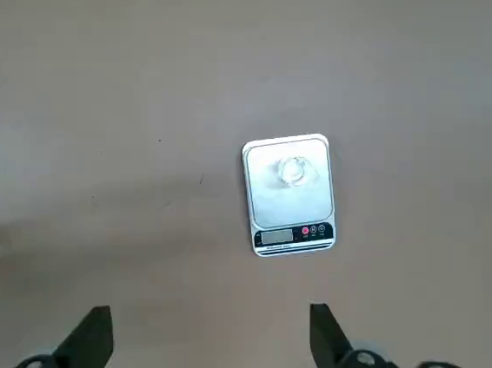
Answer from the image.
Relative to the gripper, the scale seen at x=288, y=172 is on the right.
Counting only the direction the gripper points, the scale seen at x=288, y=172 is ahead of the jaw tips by 0.410 m.
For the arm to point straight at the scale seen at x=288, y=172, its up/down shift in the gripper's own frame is 0.035 m up.
